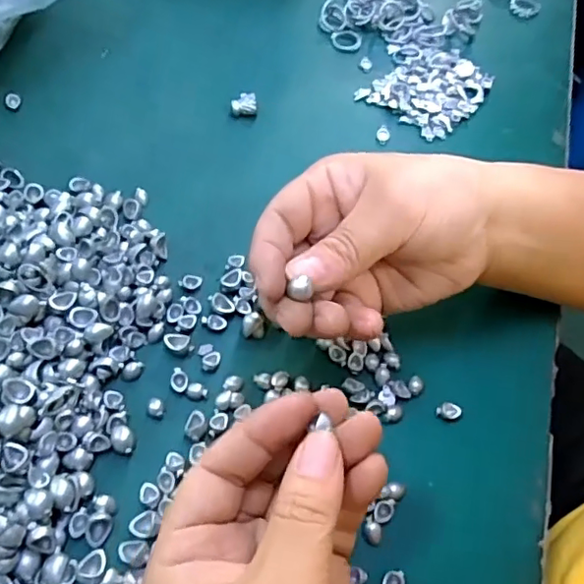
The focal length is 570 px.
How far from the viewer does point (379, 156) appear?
246 mm

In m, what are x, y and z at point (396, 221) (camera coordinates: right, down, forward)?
(0.041, -0.028, 0.224)

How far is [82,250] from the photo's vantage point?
28.0 cm

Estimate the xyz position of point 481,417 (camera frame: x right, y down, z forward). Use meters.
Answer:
(0.090, 0.060, 0.269)

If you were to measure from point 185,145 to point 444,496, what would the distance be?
242 mm

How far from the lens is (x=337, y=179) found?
24.3cm

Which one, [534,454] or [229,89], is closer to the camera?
[534,454]

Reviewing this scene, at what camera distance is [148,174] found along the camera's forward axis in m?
0.327

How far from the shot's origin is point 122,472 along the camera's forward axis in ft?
0.778

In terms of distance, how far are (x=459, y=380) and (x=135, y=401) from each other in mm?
153

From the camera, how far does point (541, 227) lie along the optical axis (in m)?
0.257

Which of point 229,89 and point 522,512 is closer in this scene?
point 522,512

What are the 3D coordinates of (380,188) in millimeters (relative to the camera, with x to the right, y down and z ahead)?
(36, -42, 231)

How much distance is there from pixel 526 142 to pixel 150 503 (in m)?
0.319

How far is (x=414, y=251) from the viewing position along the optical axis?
23.5 centimetres

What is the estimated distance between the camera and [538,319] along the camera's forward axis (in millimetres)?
297

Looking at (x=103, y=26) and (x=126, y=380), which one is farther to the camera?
(x=103, y=26)

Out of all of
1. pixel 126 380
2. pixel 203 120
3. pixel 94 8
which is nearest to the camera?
pixel 126 380

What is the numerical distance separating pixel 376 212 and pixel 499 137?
0.653 feet

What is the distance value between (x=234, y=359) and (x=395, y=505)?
0.320 ft

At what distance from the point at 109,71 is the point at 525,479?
0.343 m

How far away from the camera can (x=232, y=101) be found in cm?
35.5

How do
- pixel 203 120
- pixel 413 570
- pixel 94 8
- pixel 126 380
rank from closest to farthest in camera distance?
pixel 413 570
pixel 126 380
pixel 203 120
pixel 94 8
